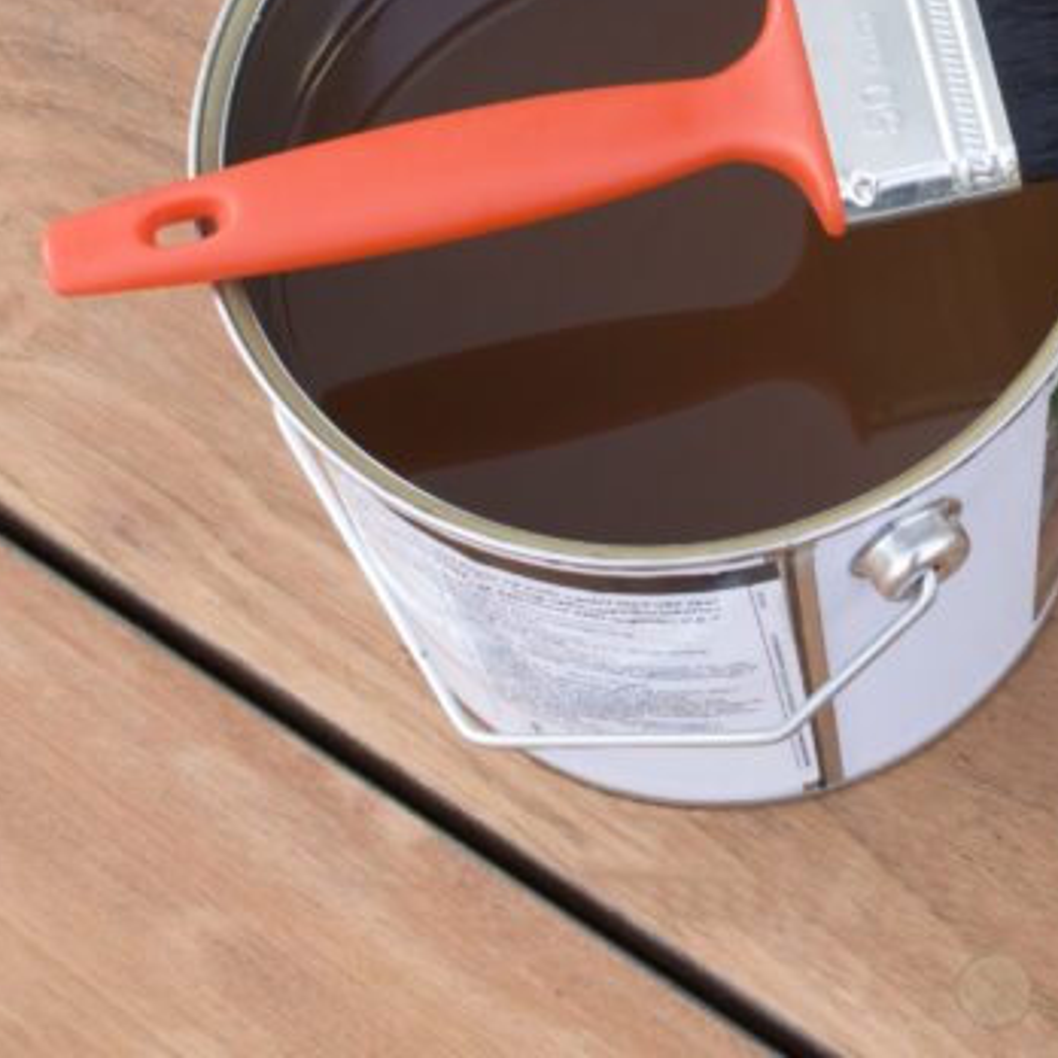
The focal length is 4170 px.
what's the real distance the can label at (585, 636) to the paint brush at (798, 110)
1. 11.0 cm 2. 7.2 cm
1. 11.0 cm
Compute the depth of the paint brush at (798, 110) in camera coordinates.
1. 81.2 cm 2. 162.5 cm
1. 81.2 cm
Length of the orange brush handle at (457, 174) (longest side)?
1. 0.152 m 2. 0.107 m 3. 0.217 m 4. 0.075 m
1. 0.152 m
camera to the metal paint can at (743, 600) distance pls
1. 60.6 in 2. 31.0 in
2. 31.0 in
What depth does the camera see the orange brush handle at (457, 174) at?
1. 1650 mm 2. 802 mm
2. 802 mm
